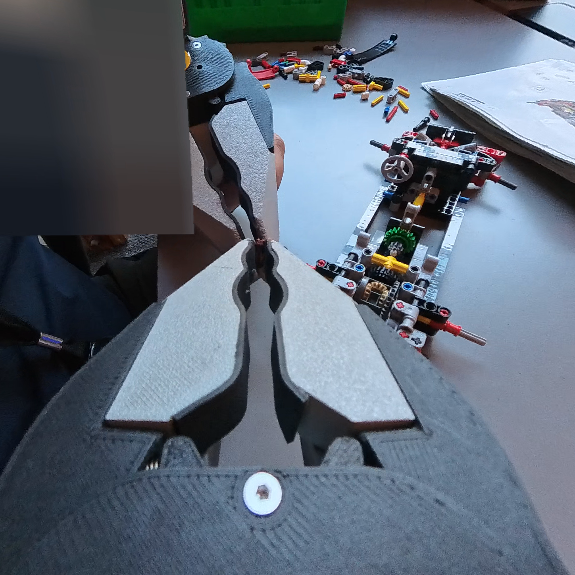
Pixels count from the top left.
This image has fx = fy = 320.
From where this photo was taken, how far away is the spot at pixel x=527, y=70 in cm? Number only. 42.8
Please determine how far apart the spot at pixel x=225, y=190 and the spot at pixel x=214, y=53 are. (in cm) Number only. 8.2
Estimate how far from the lens the spot at pixel x=225, y=190 is. (in cm) Number only. 20.6
Does the spot at pixel x=214, y=53 lie farther from the camera than the spot at pixel x=564, y=324? Nope
